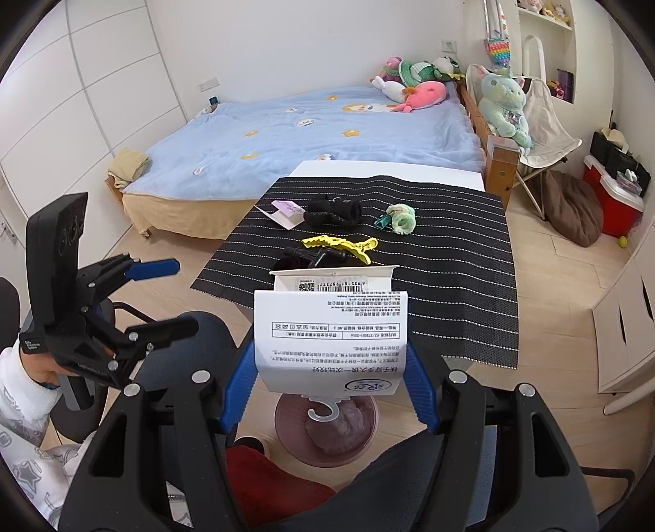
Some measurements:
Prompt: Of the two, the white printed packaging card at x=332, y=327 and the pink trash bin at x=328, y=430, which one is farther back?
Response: the pink trash bin

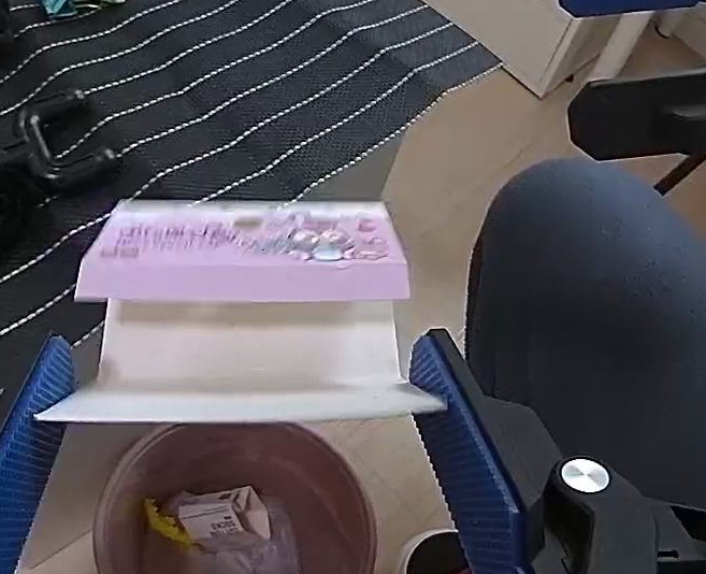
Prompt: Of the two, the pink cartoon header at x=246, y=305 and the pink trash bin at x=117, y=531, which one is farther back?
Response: the pink trash bin

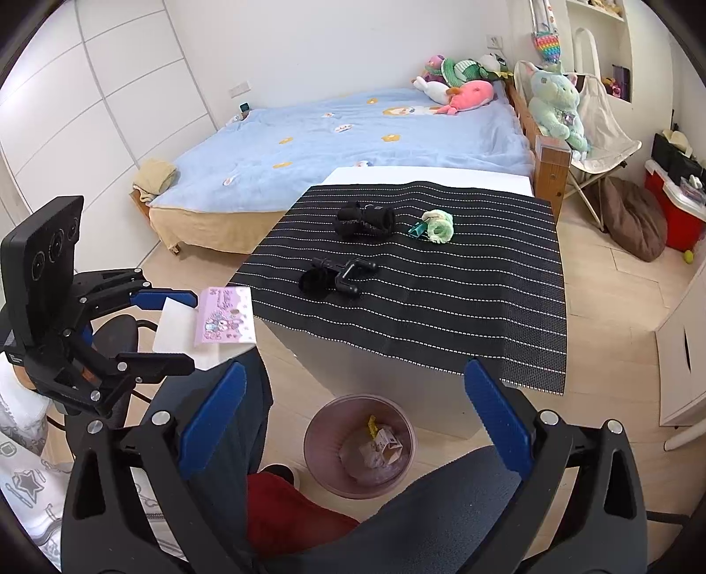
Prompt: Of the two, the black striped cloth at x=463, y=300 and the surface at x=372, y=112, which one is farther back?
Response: the surface at x=372, y=112

